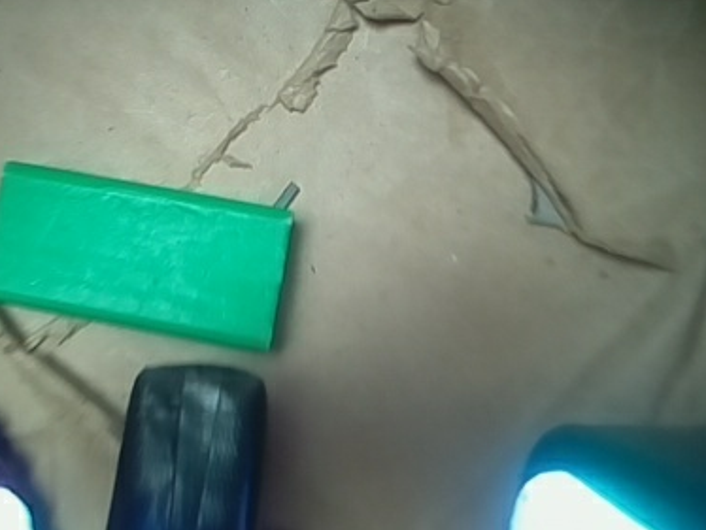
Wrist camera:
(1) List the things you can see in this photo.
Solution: Green block, dark gripper fingers, torn brown paper
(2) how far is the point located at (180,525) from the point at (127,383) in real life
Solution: 5.0 cm.
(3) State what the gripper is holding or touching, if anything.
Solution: The gripper does not appear to be holding anything.
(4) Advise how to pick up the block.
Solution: Grip it across its narrower sides
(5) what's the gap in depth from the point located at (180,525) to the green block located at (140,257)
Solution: 2.9 cm.
